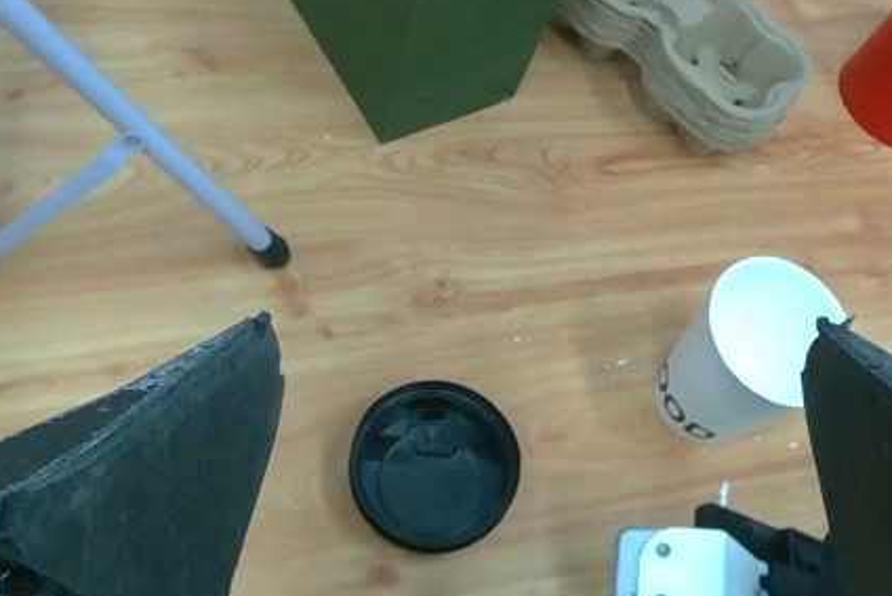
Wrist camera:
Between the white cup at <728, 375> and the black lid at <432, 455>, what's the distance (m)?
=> 0.167 m.
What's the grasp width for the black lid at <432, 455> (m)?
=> 0.091 m.
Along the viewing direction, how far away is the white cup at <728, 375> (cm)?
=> 48.0 cm.
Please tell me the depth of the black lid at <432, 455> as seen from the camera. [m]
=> 0.500 m.
